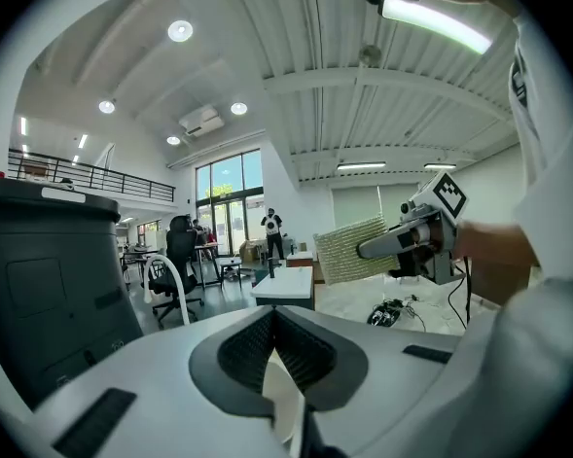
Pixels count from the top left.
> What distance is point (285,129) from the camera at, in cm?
214.4
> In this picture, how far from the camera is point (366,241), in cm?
20.0
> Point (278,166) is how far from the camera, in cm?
477.0
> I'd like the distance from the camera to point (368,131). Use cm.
224.5
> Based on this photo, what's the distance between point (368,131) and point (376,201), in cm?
294.5
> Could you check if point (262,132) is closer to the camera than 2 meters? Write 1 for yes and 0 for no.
0
